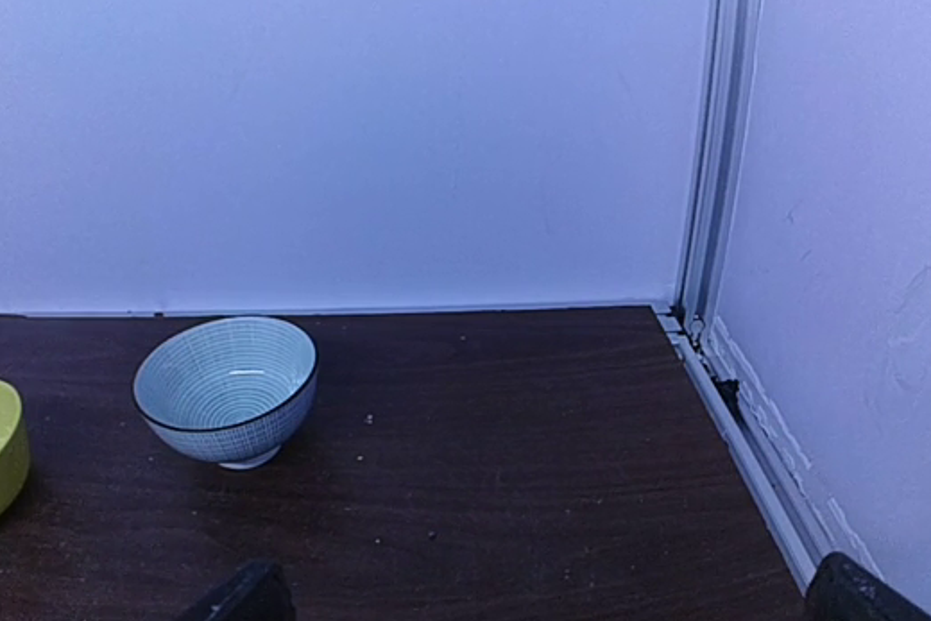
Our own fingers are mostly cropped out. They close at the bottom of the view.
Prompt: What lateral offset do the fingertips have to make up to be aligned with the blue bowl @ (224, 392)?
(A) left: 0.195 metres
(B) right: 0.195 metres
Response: (A)

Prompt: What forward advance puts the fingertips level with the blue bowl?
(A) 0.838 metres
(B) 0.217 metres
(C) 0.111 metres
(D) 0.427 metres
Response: (B)

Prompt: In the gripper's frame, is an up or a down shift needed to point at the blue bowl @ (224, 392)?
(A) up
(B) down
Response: (B)

